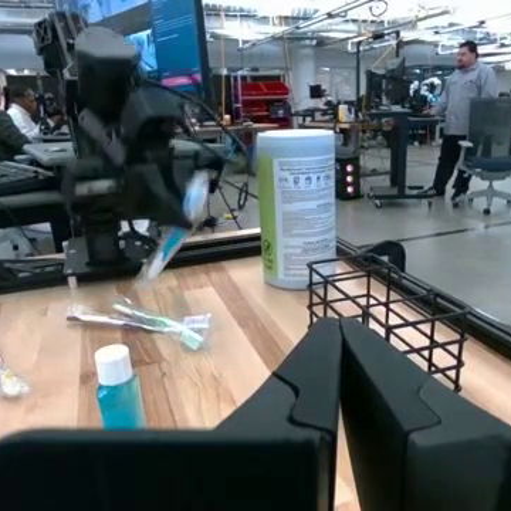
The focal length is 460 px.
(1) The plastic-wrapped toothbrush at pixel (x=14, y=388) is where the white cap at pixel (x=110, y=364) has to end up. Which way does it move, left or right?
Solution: left
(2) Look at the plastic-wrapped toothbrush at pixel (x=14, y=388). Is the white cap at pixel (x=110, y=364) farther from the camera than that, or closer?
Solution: closer
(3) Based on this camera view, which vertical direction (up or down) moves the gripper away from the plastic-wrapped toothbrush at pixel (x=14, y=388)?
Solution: up
